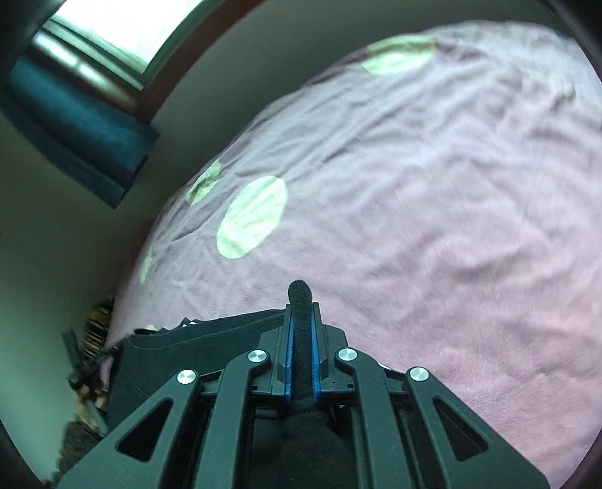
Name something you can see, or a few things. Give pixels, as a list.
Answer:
- window (113, 22)
- cloth (195, 349)

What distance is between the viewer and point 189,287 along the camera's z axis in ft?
0.833

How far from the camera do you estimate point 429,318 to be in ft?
0.307

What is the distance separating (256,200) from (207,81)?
42.3 centimetres

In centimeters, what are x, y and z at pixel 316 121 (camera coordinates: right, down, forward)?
(1.5, -14.5, 22.3)

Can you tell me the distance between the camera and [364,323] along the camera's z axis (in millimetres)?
114

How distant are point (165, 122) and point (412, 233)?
26.08 inches

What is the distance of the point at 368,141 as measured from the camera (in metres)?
0.165

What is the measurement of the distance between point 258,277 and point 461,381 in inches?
6.15

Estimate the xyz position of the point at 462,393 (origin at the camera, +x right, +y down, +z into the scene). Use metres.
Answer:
(0.068, 0.060, 0.067)

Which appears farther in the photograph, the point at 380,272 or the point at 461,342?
the point at 380,272

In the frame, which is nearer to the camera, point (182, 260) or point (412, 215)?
point (412, 215)

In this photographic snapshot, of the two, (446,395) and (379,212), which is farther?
(379,212)

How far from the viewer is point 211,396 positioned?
0.064 metres

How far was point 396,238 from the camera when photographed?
12.2 centimetres

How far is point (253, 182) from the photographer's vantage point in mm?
251

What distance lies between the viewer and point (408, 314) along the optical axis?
0.332 feet

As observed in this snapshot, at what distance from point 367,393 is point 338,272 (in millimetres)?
82
